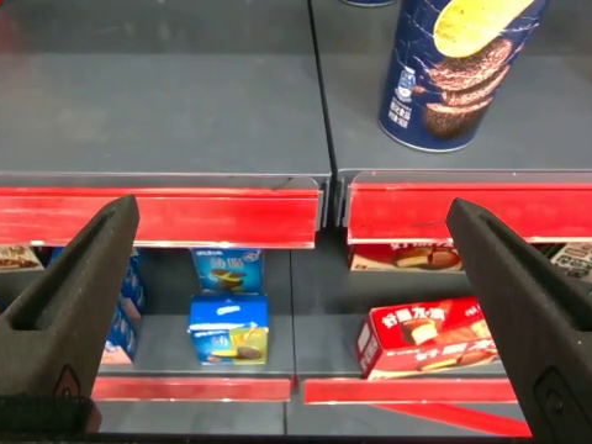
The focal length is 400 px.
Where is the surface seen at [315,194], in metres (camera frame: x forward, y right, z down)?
(0.261, 0.012, -0.018)

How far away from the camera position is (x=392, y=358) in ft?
1.74

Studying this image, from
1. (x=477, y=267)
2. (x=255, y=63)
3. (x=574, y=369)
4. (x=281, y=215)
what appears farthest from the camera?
(x=255, y=63)

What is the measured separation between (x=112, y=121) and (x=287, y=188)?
0.14 meters

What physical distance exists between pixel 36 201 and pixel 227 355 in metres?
0.38

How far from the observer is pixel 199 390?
1.932 feet

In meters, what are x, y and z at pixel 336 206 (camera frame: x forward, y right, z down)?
(0.272, 0.026, -0.010)

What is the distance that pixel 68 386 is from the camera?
7.6 centimetres

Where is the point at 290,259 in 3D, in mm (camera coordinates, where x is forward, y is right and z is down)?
(709, -11, 66)

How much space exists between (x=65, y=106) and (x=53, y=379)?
276mm

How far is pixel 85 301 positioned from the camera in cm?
8.4

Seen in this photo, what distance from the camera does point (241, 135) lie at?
0.28m

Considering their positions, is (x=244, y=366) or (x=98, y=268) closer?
(x=98, y=268)

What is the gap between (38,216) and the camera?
0.811 feet

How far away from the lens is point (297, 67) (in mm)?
328

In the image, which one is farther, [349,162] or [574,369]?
[349,162]

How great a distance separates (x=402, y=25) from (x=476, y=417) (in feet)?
2.73

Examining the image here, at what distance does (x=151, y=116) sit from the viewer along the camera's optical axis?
0.936ft

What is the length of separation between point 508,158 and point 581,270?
523 millimetres

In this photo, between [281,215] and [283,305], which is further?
[283,305]

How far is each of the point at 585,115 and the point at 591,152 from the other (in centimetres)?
4.0

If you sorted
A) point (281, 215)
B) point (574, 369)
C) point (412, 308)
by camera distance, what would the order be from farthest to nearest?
point (412, 308)
point (281, 215)
point (574, 369)

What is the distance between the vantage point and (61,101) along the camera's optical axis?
0.949 ft
